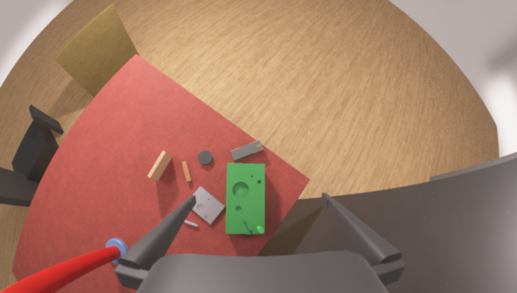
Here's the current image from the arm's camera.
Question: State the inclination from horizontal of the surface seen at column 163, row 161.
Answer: 89°

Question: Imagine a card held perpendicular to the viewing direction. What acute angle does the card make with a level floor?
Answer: 17°

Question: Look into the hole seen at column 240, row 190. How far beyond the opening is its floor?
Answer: 0.009 m

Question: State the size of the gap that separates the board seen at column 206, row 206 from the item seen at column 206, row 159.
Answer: 0.067 m

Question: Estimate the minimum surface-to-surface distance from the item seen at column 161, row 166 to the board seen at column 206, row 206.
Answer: 0.118 m

